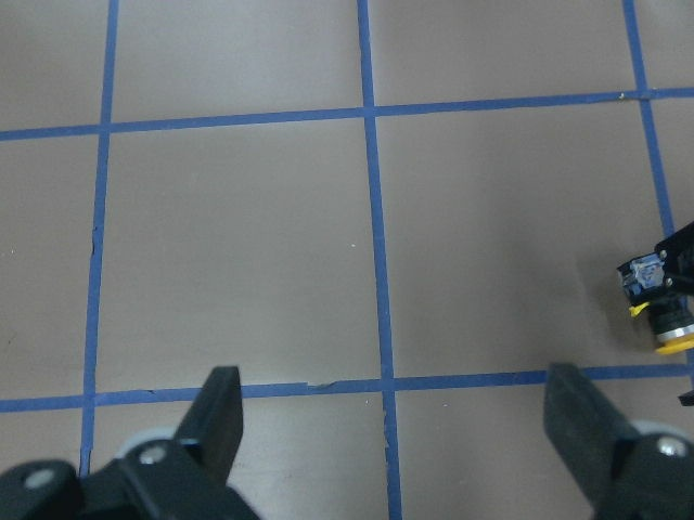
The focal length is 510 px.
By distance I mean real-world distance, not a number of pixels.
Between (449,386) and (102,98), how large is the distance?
40.1 cm

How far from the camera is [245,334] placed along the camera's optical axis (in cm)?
41.6

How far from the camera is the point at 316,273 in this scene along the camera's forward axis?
16.73 inches

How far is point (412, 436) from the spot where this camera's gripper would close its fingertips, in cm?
25.7

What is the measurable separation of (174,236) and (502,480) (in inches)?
13.02

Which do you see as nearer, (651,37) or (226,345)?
(226,345)

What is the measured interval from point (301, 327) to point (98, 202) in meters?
0.213

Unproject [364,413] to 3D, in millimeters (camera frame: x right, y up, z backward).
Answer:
(7, -122, -399)

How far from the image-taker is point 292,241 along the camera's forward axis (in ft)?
1.416

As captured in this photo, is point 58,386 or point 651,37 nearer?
point 58,386

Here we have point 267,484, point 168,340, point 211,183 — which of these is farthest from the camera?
point 211,183

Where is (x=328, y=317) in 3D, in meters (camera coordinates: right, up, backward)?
(-0.023, -0.049, -0.416)

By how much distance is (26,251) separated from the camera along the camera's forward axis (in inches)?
17.20

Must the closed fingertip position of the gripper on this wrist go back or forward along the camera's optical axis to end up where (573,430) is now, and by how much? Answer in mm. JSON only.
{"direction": "back", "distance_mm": 33}

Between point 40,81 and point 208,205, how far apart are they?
208 mm

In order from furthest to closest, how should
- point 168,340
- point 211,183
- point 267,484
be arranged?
point 211,183
point 168,340
point 267,484

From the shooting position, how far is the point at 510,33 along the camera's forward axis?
0.468 m

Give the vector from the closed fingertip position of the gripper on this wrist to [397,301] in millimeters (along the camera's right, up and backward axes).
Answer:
(23, 2, -258)

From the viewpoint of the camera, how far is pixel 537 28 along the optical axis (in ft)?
1.535

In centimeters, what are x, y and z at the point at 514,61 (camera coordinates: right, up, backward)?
(14.4, 17.9, -46.1)

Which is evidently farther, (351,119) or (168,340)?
(351,119)

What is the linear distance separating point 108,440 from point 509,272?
0.349 m

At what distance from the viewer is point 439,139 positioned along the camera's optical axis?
0.447 meters

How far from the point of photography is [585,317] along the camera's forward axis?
0.409 metres

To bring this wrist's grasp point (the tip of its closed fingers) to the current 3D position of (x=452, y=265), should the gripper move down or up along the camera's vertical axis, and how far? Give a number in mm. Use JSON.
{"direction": "up", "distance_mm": 32}

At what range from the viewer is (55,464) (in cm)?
9.8

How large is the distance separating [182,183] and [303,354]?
0.605 feet
